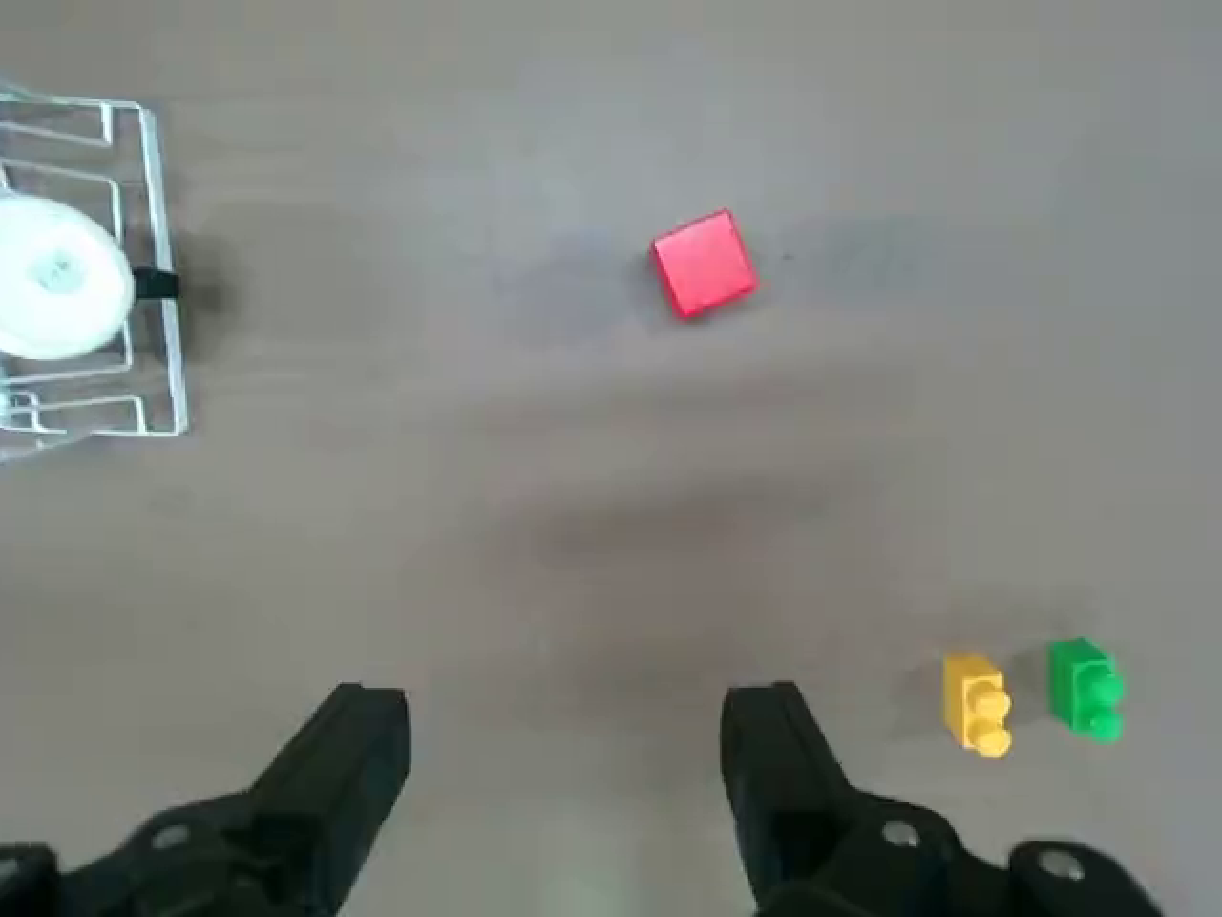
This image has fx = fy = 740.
**Question:** I'm about to grab the red cube at pixel (701, 258). How wide is it? A rough figure will do. Say it as you would aloud.
**Answer:** five centimetres

